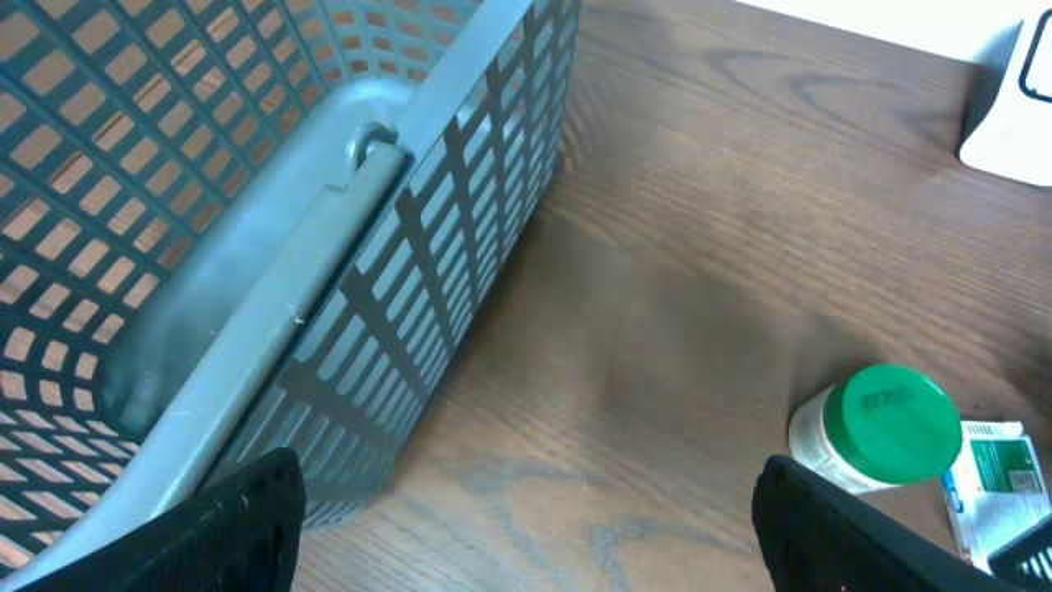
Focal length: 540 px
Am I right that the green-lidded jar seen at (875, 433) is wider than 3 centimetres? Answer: yes
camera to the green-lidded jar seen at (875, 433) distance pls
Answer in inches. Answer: The camera is separated from the green-lidded jar seen at (875, 433) by 11.7 inches.
